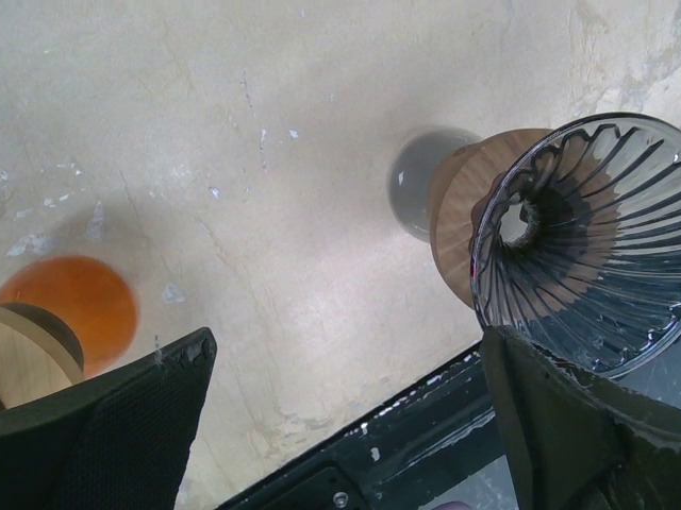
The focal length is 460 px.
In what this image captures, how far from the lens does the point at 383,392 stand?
39.8 cm

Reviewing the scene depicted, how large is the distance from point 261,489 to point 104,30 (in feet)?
1.235

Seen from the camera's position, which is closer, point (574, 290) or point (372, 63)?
point (574, 290)

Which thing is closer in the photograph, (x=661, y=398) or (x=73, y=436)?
(x=73, y=436)

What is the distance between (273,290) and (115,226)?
4.78 inches

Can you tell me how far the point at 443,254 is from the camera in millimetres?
222

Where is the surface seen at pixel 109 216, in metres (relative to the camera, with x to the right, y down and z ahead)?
(-0.164, -0.027, 0.340)

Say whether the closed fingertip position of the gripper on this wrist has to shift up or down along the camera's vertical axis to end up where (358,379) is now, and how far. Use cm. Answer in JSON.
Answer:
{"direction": "down", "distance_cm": 8.1}

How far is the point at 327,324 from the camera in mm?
377

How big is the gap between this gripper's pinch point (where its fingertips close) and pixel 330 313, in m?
0.229

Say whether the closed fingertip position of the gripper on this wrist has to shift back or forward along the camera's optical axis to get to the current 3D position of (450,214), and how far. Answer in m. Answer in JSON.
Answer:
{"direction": "forward", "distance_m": 0.068}

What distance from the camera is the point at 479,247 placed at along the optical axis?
0.528ft

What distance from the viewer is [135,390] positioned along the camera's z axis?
4.06 inches

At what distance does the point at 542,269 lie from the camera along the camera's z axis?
0.755 feet

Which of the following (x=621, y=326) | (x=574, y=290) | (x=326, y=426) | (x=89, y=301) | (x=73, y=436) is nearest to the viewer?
(x=73, y=436)

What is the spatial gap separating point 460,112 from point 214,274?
225 mm

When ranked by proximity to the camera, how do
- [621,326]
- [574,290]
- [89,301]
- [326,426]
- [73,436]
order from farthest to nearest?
[326,426]
[89,301]
[574,290]
[621,326]
[73,436]

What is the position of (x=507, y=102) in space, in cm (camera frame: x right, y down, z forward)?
(13.0, -11.9, 34.6)

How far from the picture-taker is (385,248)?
0.366 m

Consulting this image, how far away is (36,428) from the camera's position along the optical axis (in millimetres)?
76

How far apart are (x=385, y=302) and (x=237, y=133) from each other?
0.173 m

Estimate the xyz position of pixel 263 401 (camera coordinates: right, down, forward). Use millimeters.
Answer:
(-64, 123, 389)

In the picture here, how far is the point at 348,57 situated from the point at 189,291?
0.688 ft

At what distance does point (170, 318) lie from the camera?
0.363 metres

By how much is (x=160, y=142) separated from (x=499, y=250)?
24.3 cm

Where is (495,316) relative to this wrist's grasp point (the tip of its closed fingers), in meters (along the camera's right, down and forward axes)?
(0.058, -0.001, 0.034)

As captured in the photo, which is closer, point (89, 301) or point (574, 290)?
point (574, 290)
